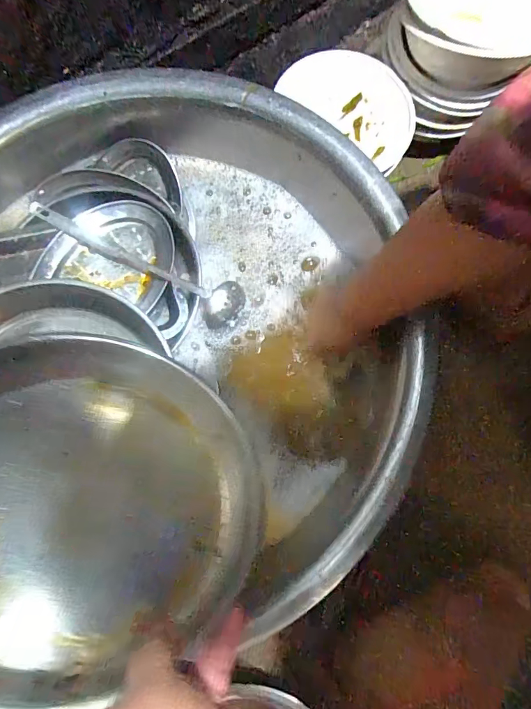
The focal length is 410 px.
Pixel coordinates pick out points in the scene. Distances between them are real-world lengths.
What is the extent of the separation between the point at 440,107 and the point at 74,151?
529 millimetres

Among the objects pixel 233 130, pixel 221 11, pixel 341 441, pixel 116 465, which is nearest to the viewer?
pixel 116 465

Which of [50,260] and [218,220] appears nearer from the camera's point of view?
[50,260]

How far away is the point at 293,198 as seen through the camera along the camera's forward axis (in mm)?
581

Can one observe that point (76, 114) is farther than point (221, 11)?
No

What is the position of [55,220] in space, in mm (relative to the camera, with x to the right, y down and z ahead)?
(-273, -173, 528)

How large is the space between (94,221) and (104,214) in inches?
0.63

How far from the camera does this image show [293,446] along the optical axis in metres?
0.498

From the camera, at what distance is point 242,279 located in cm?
55.7

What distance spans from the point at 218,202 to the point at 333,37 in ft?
1.524

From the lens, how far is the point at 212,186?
59.3 centimetres

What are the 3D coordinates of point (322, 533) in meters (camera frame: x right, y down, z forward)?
(0.062, 0.194, 0.442)

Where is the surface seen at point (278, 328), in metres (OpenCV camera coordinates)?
(0.017, -0.034, 0.534)

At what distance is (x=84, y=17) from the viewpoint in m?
0.543

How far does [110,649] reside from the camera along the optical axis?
26.4 cm

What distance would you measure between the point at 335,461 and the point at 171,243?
356 mm

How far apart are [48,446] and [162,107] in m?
0.452

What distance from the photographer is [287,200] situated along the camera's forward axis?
58.5 cm

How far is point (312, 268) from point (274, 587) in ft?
1.256

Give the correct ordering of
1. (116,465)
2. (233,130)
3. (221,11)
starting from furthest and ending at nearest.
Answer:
(221,11), (233,130), (116,465)

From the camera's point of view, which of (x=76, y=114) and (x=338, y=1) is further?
(x=338, y=1)

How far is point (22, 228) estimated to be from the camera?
522mm

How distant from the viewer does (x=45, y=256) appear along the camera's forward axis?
1.729 ft
